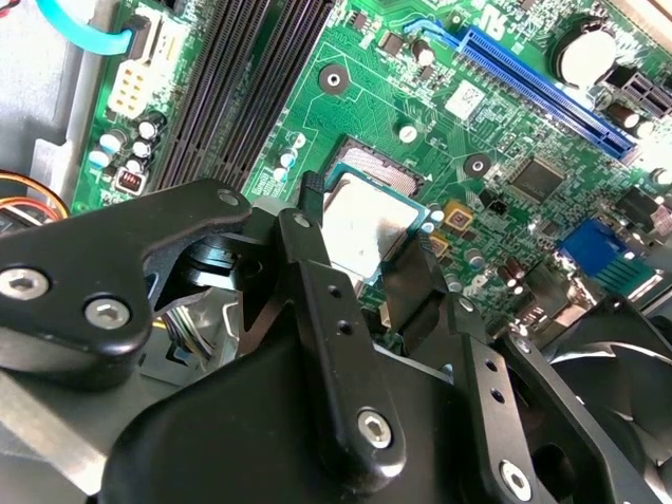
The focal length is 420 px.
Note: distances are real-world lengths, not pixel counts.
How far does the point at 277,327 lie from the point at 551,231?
0.561 ft

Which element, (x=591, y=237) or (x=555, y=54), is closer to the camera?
(x=555, y=54)

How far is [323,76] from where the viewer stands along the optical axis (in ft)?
0.541

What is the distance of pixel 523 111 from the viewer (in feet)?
0.575

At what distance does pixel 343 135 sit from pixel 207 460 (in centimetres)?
14.9

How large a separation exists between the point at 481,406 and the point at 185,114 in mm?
152

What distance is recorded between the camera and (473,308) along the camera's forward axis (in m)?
0.126

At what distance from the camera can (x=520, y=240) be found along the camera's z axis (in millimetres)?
214

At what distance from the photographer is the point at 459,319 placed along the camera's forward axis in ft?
0.378

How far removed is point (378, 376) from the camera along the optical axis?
0.073 meters

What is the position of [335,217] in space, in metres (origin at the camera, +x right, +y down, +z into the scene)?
(0.000, -0.012, 0.145)

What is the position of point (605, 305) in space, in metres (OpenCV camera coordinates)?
(0.109, 0.022, 0.167)

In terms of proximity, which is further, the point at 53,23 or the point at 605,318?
the point at 605,318

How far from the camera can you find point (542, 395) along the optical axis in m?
0.107

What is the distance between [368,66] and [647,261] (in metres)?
0.150

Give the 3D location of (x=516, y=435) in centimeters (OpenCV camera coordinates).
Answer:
(3.4, 3.5, 7.9)

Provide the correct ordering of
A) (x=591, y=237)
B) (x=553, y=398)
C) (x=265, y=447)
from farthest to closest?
1. (x=591, y=237)
2. (x=553, y=398)
3. (x=265, y=447)

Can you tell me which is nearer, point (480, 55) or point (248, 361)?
point (248, 361)

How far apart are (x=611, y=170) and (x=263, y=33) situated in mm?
165

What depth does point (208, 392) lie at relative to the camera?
6.3cm

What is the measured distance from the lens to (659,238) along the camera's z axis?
182 millimetres

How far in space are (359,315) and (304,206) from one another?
0.051 meters

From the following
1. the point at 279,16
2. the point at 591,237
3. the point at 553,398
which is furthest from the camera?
the point at 591,237
